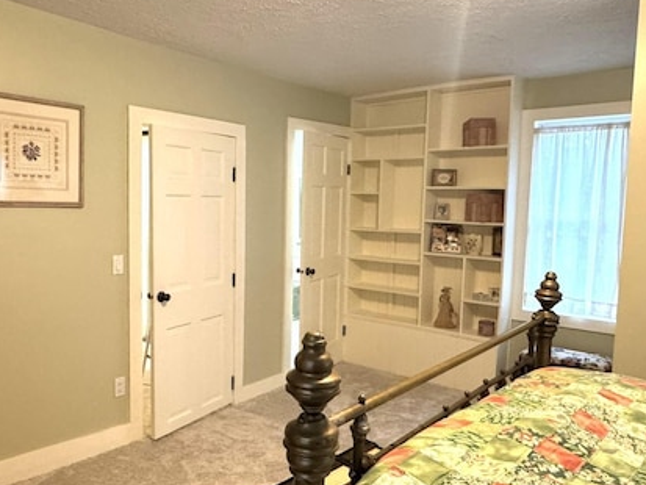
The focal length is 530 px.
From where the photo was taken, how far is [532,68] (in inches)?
148

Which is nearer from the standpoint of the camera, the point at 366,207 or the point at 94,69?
the point at 94,69

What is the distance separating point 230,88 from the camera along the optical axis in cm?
366

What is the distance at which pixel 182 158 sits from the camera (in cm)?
333

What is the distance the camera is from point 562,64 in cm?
366

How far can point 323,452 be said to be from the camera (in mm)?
1164

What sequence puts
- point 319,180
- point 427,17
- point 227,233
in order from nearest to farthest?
point 427,17 → point 227,233 → point 319,180

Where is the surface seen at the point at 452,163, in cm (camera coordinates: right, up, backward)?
(109, 67, -457)

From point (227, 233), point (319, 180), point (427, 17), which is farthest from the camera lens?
point (319, 180)

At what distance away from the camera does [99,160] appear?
115 inches

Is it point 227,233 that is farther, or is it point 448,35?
point 227,233

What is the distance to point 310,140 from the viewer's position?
14.3 ft

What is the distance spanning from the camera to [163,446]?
311cm

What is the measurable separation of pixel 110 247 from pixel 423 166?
281 cm

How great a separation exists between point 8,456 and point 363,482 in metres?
2.27

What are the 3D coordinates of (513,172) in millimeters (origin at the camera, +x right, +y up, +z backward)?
(1441, 527, -4125)

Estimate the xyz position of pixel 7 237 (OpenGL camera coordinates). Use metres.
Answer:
(-1.59, 0.03, -2.56)

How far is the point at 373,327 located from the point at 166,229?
2282 millimetres

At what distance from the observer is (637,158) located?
2.45 metres

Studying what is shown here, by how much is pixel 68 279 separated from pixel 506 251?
309 cm

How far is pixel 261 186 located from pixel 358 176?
1359 mm

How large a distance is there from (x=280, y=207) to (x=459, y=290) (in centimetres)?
168
